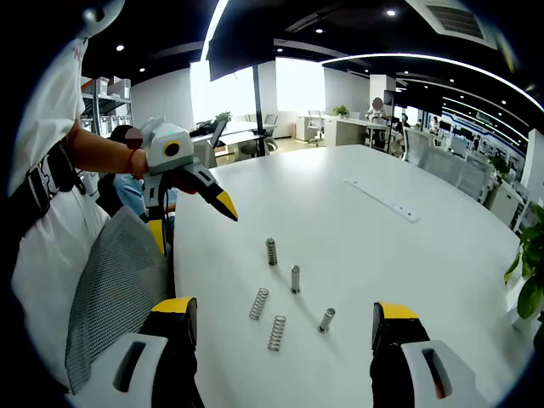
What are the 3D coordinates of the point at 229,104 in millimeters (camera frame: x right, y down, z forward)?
(-1185, -2689, 3515)

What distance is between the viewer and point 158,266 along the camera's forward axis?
29.5cm

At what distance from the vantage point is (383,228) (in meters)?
0.389

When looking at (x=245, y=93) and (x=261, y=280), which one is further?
(x=245, y=93)

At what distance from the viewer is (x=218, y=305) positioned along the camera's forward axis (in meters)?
0.253

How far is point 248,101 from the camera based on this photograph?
11.909 feet

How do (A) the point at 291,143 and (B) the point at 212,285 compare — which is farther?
(A) the point at 291,143

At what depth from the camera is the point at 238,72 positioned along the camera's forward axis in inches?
122.91

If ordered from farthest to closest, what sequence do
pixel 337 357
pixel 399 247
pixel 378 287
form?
pixel 399 247 > pixel 378 287 > pixel 337 357

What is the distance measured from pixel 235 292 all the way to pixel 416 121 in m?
6.196

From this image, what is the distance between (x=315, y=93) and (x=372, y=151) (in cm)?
448.0

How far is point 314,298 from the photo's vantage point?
0.856 ft

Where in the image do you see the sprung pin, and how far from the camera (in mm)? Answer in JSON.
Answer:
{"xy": [270, 250], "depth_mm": 305}

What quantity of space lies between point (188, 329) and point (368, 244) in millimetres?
358

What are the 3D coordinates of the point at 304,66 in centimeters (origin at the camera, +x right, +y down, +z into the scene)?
(67.2, -418.0, 363.8)

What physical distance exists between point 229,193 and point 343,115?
4364 mm

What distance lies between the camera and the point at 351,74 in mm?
4061

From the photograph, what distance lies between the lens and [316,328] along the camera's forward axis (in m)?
0.219
